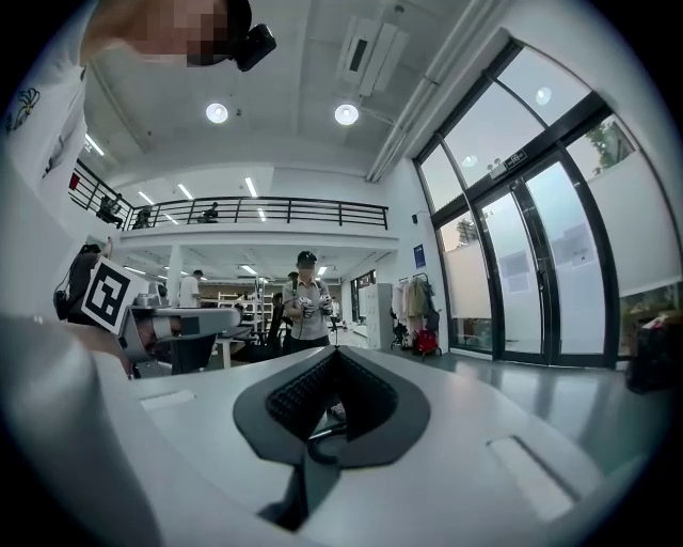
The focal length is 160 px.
Of the point at (414,245) and the point at (384,270), the one farther from the camera is the point at (384,270).
Seen from the camera, the point at (223,234) lies at a depth of 2.82 metres.
The z-distance from the camera to the point at (310,206) is 3.48 metres.
A string stretched from the point at (446,328) to the point at (223,234) would measure 4.58 metres.
The point at (457,184) lies at roughly 2.20 metres from the camera.
